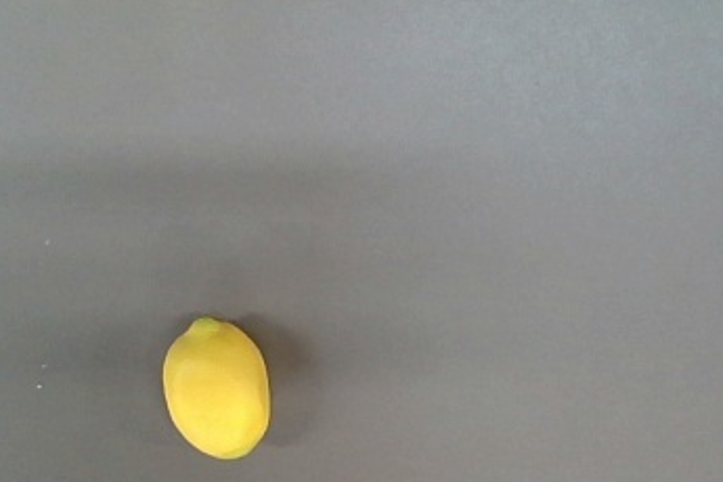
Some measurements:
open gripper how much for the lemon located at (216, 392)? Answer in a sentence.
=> I'd say 6.1 cm.
